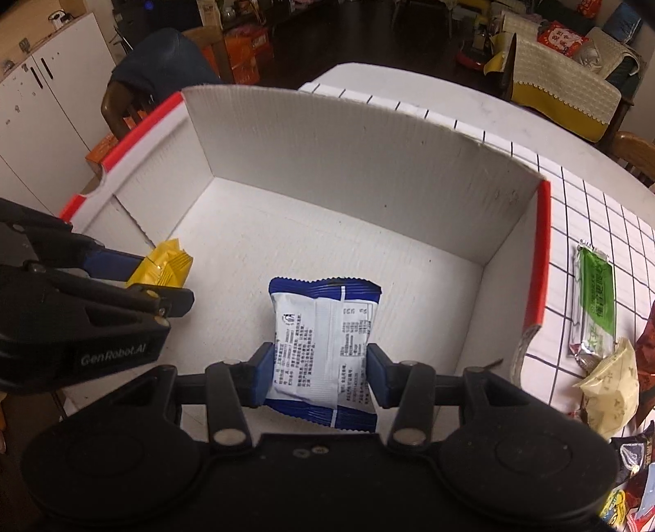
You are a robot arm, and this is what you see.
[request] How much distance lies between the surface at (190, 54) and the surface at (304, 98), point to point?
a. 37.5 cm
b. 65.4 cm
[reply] b
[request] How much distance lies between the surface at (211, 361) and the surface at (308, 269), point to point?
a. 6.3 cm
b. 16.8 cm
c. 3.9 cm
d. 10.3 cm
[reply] d
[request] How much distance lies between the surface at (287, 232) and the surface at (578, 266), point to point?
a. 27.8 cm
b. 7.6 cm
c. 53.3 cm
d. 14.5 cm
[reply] a
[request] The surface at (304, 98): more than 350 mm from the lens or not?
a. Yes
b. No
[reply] b
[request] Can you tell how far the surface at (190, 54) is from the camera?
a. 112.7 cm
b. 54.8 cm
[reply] b
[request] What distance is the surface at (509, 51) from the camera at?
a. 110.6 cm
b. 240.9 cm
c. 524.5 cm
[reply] a
